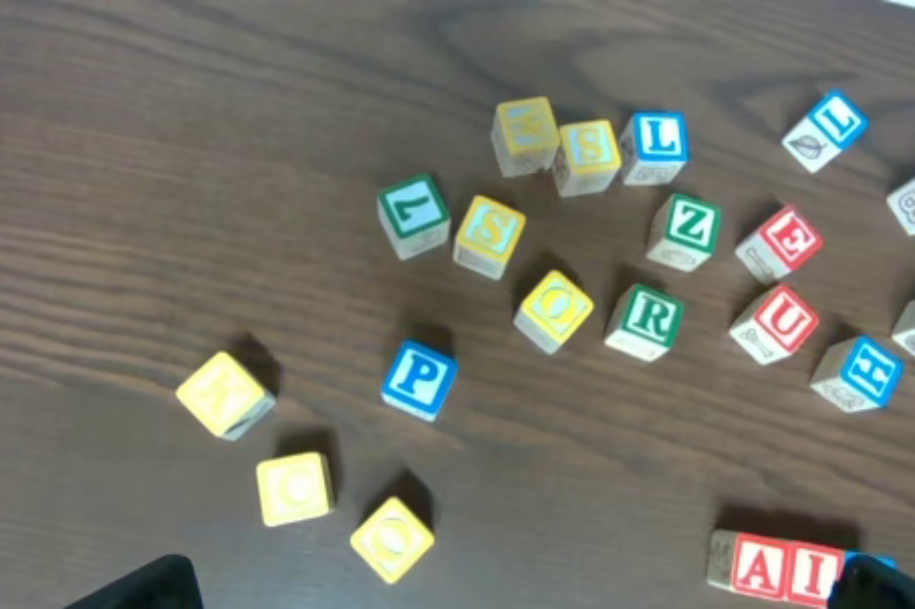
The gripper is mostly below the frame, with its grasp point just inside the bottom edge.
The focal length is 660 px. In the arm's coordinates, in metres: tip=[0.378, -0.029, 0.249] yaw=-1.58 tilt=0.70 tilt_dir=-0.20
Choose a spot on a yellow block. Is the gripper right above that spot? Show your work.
Yellow block: at (391, 541)
Spot straight below the gripper: (431, 537)
Offset right in the image ≈ -0.019 m
Offset up in the image ≈ -0.001 m
Image right, in the arm's axes = (cos(yaw), sin(yaw)) = (cos(-1.58), sin(-1.58)) = (-0.009, -1.000)
Image up, in the arm's axes = (-sin(yaw), cos(yaw)) = (1.000, -0.009)
Move = offset right · image right + offset up · image up = -0.019 · (-0.009, -1.000) + (-0.001) · (1.000, -0.009) = (-0.001, 0.019) m
Goal = tip + move = (0.378, -0.029) + (-0.001, 0.019) = (0.377, -0.010) m
Distance to move = √((-0.001)² + 0.019²) = 0.019 m
Lined up (within 0.02 m)? 0.019 < 0.02, so yes
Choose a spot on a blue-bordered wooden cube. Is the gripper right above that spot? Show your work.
Blue-bordered wooden cube: at (422, 374)
Spot straight below the gripper: (431, 537)
Offset right in the image ≈ -0.008 m
Offset up in the image ≈ 0.080 m
Image right, in the arm's axes = (cos(yaw), sin(yaw)) = (cos(-1.58), sin(-1.58)) = (-0.009, -1.000)
Image up, in the arm's axes = (-sin(yaw), cos(yaw)) = (1.000, -0.009)
Move = offset right · image right + offset up · image up = -0.008 · (-0.009, -1.000) + 0.080 · (1.000, -0.009) = (0.080, 0.007) m
Goal = tip + move = (0.378, -0.029) + (0.080, 0.007) = (0.458, -0.022) m
Distance to move = √(0.080² + 0.007²) = 0.080 m
Lined up (within 0.02 m)? 0.080 ≥ 0.02, so no
